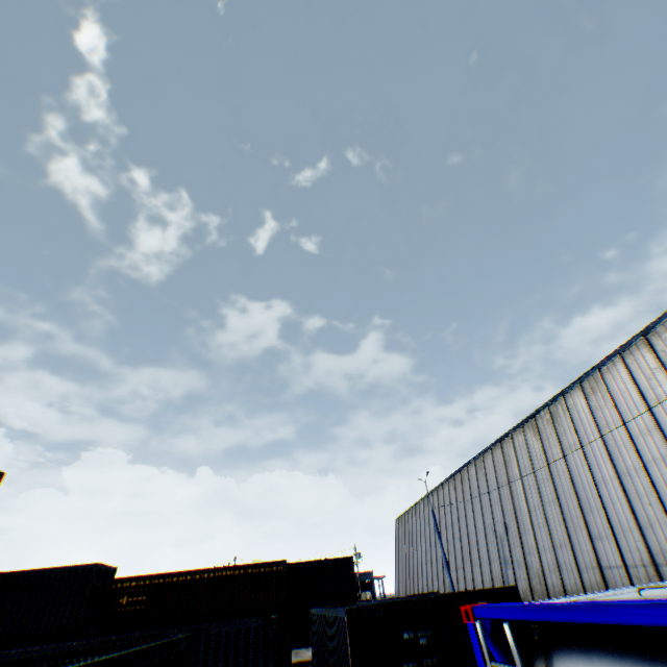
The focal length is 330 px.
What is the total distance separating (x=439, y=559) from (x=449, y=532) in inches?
138

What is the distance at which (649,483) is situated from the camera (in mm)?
14211

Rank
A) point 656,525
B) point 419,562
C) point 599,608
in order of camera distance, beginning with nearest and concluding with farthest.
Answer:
point 599,608 → point 656,525 → point 419,562

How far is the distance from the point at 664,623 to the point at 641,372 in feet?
61.9

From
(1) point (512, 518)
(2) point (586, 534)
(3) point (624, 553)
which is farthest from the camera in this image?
(1) point (512, 518)

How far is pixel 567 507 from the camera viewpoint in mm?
18344

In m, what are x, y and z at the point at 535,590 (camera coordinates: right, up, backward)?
(11.82, -15.06, -19.55)

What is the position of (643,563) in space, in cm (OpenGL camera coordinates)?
(1297, -961, -1395)

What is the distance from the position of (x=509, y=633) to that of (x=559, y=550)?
2138cm

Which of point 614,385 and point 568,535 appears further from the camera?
point 568,535

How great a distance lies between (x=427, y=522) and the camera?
120 ft

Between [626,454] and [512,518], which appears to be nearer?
[626,454]

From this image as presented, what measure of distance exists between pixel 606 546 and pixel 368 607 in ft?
45.1

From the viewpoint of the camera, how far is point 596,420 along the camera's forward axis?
57.4ft

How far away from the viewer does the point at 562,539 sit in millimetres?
18297

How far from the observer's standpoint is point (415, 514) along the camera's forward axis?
40438 mm

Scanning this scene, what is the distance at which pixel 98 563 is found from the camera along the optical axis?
679 inches

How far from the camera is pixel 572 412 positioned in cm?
1922

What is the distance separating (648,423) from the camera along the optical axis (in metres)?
14.8

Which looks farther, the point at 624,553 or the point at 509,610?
the point at 624,553

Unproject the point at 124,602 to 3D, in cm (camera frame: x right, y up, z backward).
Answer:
(-1394, -1797, -2225)

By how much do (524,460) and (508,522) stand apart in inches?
183

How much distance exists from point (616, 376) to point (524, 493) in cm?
991
